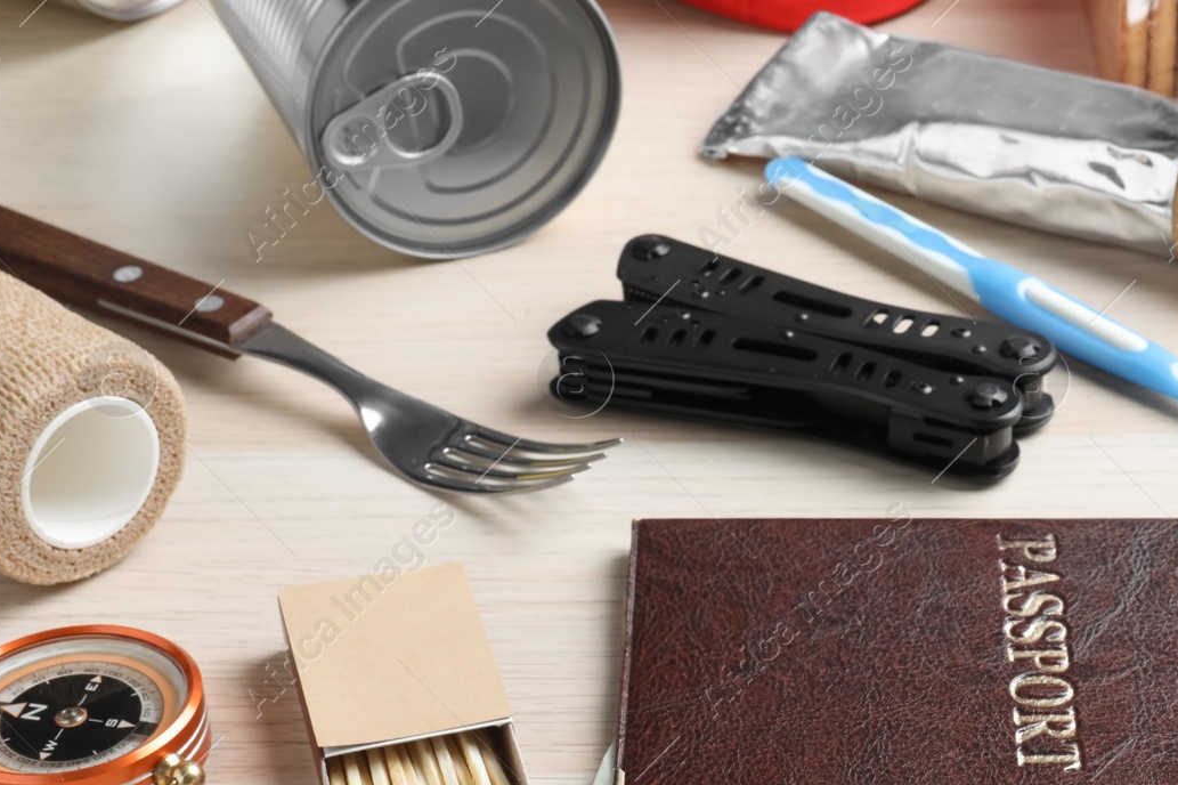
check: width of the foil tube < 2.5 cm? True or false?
False
